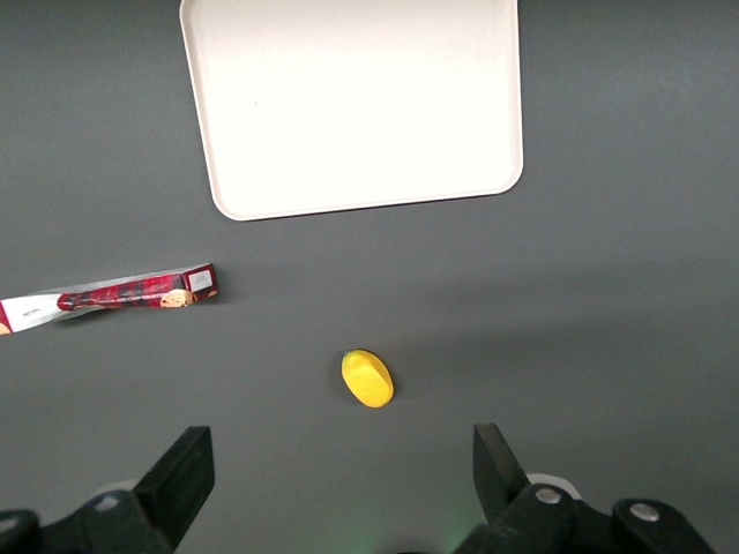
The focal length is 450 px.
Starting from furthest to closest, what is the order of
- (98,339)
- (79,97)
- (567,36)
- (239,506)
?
(239,506) > (98,339) > (79,97) > (567,36)

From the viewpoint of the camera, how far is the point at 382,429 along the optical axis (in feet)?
2.055

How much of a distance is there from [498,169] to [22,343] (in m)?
0.676

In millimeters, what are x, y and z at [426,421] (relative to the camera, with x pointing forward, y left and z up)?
(621, -75, -193)

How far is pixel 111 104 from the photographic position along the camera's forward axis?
1.762ft

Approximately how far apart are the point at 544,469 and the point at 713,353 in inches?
10.61

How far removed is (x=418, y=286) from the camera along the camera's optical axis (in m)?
0.578

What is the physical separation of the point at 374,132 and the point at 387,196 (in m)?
0.078

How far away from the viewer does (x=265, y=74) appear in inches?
20.59

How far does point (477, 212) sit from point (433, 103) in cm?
14.0

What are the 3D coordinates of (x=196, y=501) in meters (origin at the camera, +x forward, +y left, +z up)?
(0.135, 0.054, -0.066)

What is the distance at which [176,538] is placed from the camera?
0.391ft

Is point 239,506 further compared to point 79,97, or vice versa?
point 239,506

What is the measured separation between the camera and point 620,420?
610 millimetres

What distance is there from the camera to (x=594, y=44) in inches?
19.88

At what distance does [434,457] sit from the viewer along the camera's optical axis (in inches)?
24.95

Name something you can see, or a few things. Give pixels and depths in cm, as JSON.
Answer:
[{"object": "tray", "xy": [357, 103], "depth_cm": 52.7}, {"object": "red cookie box", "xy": [110, 297], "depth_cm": 51.1}, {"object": "lemon", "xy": [366, 377], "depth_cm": 56.2}]

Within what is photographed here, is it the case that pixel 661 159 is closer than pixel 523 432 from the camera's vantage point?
Yes
